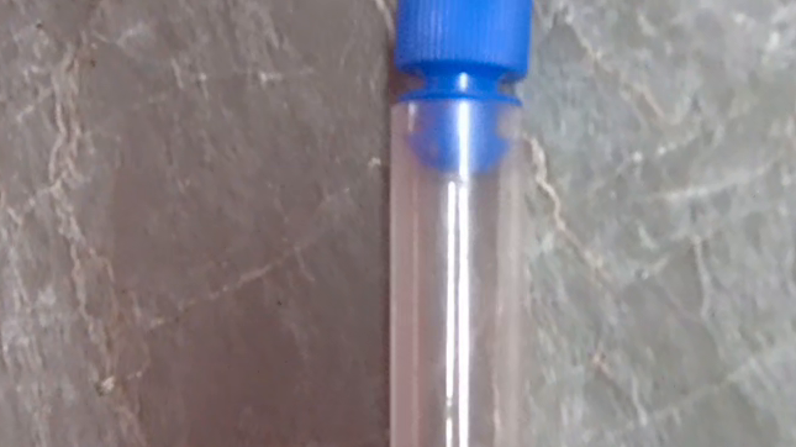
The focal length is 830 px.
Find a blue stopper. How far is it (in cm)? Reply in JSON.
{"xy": [463, 15], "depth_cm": 9.3}
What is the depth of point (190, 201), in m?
0.123
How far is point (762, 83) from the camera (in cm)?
9.1
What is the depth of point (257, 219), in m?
0.118
